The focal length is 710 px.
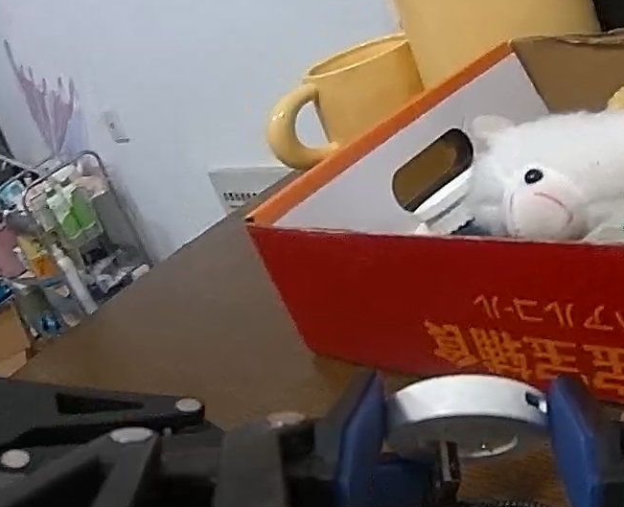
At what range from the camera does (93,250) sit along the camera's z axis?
1883 mm

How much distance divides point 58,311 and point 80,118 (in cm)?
57.2

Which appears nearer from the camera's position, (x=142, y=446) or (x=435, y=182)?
(x=142, y=446)

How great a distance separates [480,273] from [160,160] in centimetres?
144.8

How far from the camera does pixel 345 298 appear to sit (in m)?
0.28

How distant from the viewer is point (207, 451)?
98 millimetres

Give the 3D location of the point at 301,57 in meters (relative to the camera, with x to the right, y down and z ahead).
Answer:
(-0.022, -0.288, 1.030)

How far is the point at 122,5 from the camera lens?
1.36m

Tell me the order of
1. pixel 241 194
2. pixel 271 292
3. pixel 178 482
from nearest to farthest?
pixel 178 482 → pixel 271 292 → pixel 241 194

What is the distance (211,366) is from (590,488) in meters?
0.29

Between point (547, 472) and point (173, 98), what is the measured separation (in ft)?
4.24

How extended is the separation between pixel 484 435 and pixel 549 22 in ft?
1.24

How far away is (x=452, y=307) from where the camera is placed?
23.6cm

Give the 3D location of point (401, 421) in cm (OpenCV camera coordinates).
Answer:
(1.7, 3.3, 13.6)

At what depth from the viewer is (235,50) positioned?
3.768ft

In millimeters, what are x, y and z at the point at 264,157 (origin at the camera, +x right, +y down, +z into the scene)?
(-87, -168, 1261)

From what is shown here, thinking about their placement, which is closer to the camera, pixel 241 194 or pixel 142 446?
pixel 142 446

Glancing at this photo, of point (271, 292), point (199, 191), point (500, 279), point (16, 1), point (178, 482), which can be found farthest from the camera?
point (16, 1)

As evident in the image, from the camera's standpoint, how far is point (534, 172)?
24.1cm

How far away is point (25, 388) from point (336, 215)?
17.9cm

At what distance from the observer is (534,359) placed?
223 millimetres

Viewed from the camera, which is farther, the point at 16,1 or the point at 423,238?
the point at 16,1

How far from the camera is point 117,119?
1650 millimetres
